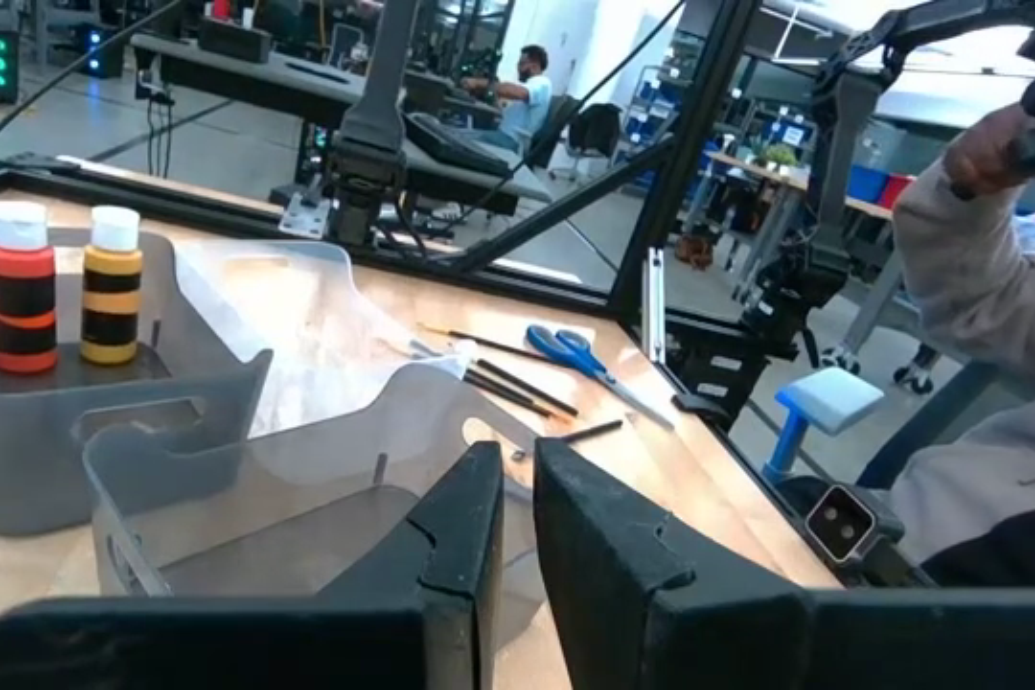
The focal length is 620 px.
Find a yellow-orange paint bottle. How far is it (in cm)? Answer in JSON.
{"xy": [114, 255], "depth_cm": 39.5}
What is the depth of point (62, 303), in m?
0.43
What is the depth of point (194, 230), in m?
0.75
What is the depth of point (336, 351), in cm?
53.9
